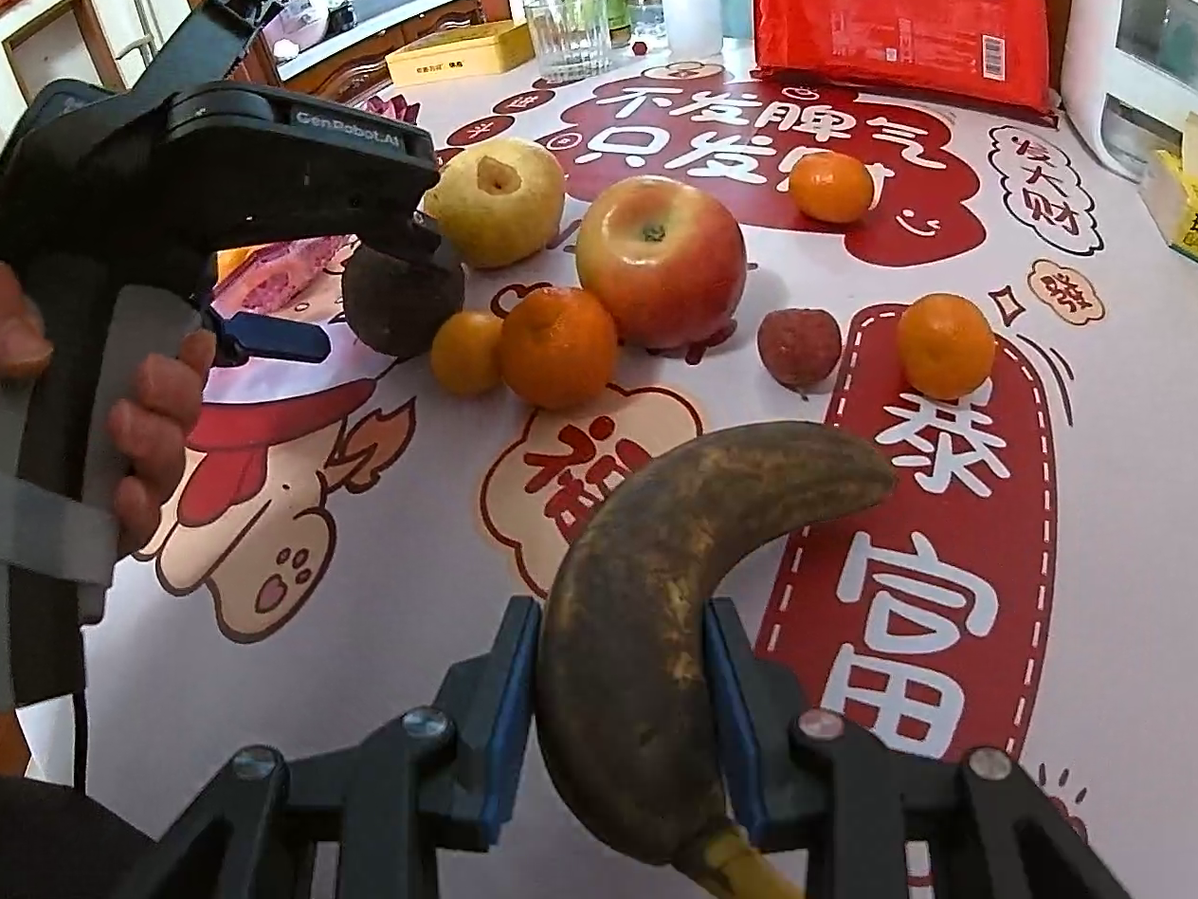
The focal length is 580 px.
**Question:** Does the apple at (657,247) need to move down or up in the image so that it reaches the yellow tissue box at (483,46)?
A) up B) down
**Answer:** A) up

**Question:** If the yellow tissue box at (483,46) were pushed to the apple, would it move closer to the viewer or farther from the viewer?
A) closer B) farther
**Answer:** A) closer

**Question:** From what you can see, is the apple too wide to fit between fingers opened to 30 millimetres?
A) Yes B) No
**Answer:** A) Yes

